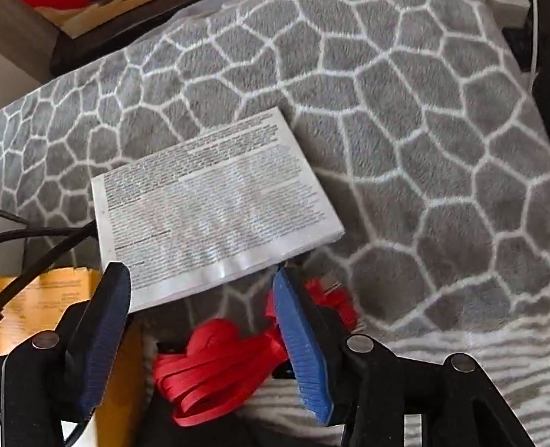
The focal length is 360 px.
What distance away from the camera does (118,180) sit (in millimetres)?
169

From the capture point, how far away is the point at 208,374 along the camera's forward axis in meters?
0.13

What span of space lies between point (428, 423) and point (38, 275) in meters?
0.17

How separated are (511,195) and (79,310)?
0.17m

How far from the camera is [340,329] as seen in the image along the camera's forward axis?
9.1 cm

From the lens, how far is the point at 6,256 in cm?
19.2

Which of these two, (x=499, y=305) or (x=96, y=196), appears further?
(x=96, y=196)

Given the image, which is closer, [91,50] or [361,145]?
[361,145]

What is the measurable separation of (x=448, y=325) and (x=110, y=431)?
151 millimetres

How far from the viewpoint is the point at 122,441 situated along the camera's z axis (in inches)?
5.37

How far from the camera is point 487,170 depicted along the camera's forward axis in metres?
0.15

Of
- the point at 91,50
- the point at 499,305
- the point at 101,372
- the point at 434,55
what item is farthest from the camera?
the point at 91,50

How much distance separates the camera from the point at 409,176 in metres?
0.16

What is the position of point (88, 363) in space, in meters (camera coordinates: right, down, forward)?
(-0.039, 0.032, 0.069)

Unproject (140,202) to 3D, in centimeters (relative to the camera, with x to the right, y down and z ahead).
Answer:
(-6.3, -0.9, 16.2)

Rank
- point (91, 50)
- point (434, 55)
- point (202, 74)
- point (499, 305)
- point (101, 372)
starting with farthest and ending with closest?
1. point (91, 50)
2. point (202, 74)
3. point (434, 55)
4. point (499, 305)
5. point (101, 372)

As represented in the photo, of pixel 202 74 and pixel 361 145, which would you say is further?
pixel 202 74

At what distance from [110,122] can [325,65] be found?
0.14m

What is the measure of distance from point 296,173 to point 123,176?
86 millimetres

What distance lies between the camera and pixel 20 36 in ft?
1.66

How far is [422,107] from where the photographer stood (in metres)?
0.16

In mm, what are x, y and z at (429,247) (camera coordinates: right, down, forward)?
(67, 12, 147)
